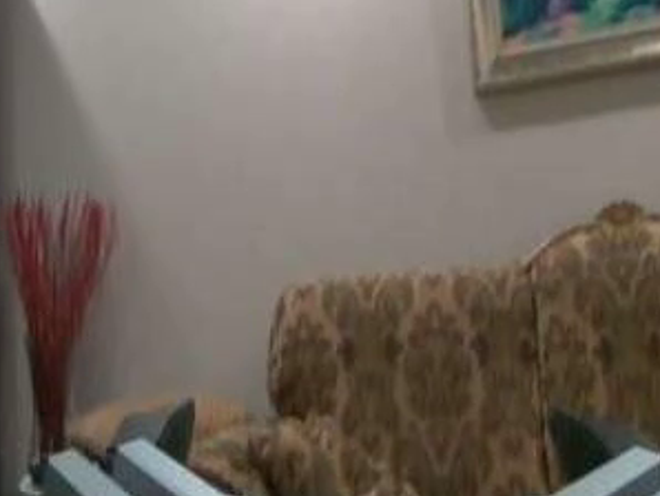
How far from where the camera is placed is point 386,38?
230.3 centimetres

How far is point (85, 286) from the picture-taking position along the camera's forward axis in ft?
7.906

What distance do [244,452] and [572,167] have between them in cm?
119.0

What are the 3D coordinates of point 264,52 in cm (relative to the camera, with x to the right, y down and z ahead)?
(-22.3, -50.1, 240.7)

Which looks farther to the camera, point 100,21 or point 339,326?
point 100,21

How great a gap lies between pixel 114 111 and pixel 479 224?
1.318 meters

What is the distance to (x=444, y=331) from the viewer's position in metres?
1.910

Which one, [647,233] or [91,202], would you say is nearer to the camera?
[647,233]

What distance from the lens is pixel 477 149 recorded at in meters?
2.214

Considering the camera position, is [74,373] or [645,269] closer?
[645,269]

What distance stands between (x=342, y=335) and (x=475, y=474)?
43.9 cm

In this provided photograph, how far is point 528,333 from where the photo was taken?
187.3 cm

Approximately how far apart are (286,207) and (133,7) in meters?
0.813

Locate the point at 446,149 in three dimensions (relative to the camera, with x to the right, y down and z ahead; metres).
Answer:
(0.362, -0.234, 2.238)

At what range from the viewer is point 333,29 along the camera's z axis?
2.349 metres

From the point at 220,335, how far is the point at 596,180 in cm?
124.0

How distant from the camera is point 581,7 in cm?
215.3

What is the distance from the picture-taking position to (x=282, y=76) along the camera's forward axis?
2.386m

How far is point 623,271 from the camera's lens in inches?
71.80

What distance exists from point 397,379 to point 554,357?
401mm

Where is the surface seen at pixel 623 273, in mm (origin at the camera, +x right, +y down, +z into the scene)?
(741, 46, 1821)
